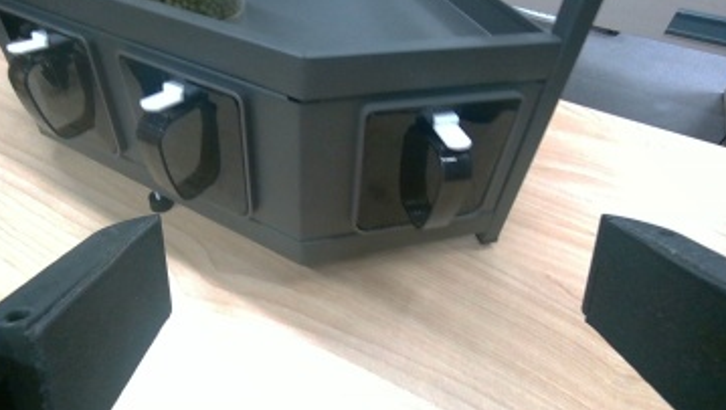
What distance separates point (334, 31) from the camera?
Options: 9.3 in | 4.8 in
9.3 in
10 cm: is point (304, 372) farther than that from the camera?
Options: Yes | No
Yes
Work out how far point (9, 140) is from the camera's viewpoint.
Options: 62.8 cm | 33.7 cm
33.7 cm
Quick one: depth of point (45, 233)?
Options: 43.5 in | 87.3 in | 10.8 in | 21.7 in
10.8 in
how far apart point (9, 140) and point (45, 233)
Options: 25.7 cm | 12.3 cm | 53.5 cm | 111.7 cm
12.3 cm
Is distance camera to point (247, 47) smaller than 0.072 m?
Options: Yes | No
No
